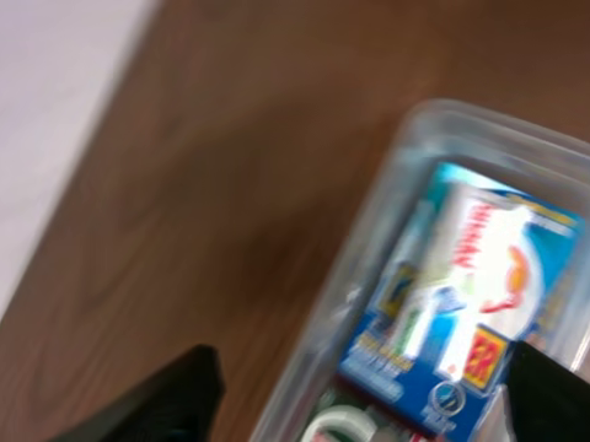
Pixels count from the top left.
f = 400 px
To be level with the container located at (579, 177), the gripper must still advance 0.154 metres.
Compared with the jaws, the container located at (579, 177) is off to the right.
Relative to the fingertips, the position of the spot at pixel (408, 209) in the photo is higher.
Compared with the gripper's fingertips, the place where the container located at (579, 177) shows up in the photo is higher.
